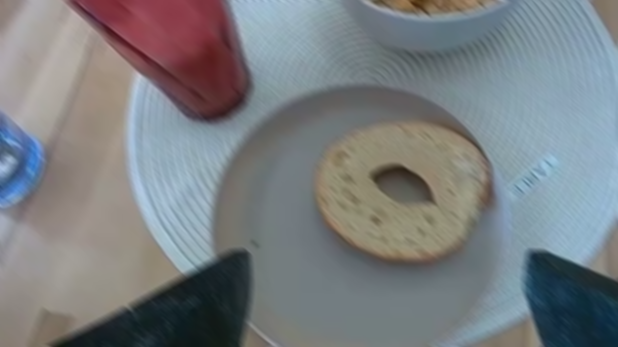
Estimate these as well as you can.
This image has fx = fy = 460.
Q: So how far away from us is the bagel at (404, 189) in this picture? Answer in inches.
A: 11.8 inches
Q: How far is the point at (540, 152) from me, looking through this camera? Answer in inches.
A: 11.9 inches
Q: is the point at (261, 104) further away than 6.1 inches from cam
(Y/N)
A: Y
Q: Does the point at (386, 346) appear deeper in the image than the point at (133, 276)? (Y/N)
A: N
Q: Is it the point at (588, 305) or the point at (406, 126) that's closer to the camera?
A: the point at (588, 305)
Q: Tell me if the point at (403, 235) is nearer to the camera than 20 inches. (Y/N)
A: Y
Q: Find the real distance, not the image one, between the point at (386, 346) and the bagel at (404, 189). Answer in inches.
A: 3.9 inches
